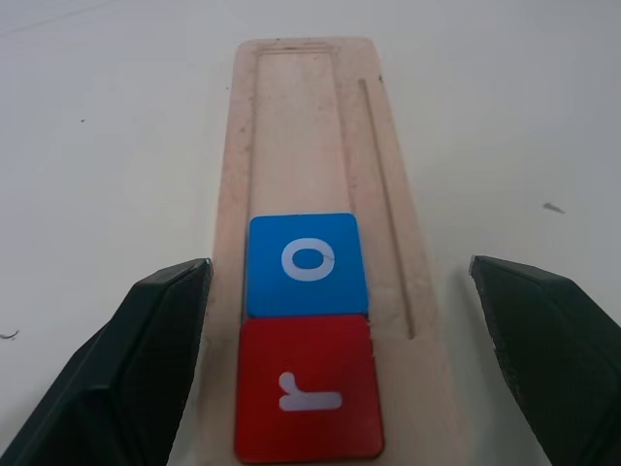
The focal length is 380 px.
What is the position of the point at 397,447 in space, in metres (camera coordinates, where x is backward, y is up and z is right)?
(-0.082, -0.045, 0.019)

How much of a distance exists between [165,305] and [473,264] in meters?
0.08

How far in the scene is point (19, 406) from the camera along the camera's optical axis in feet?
0.31

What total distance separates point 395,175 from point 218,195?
61mm

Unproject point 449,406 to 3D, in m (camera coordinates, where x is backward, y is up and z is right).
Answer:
(-0.088, -0.040, 0.033)

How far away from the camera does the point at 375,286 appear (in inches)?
4.19

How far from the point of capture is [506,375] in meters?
0.08

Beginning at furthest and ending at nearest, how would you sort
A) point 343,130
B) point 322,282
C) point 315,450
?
1. point 343,130
2. point 322,282
3. point 315,450

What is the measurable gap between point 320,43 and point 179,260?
0.13 m

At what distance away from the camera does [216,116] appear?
153mm

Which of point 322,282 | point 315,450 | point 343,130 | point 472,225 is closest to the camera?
point 315,450

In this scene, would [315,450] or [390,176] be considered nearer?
[315,450]

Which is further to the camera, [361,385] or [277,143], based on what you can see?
[277,143]

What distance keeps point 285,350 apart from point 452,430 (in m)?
0.04

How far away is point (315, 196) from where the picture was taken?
0.13 m

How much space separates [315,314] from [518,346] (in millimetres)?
45

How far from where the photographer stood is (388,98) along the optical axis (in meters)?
0.16

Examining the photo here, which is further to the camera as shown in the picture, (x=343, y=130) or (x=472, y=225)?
(x=343, y=130)

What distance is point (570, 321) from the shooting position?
66 millimetres

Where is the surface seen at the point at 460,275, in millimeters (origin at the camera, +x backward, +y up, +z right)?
(-113, -12, 45)

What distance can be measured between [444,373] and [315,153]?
0.08 m

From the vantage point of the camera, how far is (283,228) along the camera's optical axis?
0.359 ft

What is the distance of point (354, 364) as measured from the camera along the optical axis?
0.09 metres
